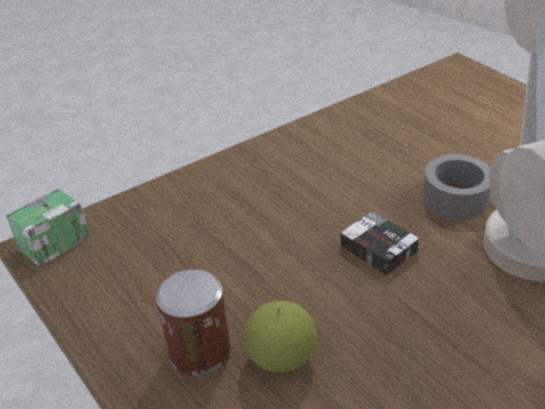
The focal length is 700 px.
Length of the straight line joining the box at x=49, y=227 and the can at x=194, y=322 (inches)? No need to be exact. -> 13 inches.
Say which is more distant from the camera: the box at x=49, y=227 or the can at x=194, y=322. -> The box.
If I drew a straight line from the point at x=180, y=382 to the point at x=15, y=224, how long would it be (inches)? No need to be exact. -> 13 inches.
How far away does the point at x=470, y=198 sit from the point where this was shot (inches)? No need to be exact. -> 40 inches.
What is the distance between the camera and the point at x=387, y=238 (inches)? No need to be exact. -> 38 inches.
